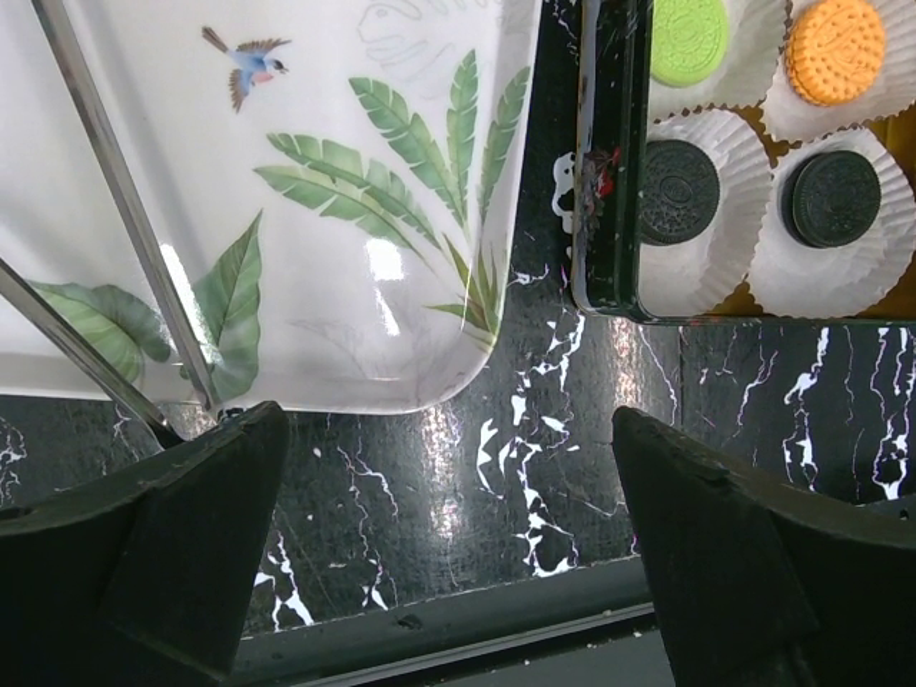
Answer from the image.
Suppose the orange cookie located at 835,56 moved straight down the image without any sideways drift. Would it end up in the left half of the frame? no
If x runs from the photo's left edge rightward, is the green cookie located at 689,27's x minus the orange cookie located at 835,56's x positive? no
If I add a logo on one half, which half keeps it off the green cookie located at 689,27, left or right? left
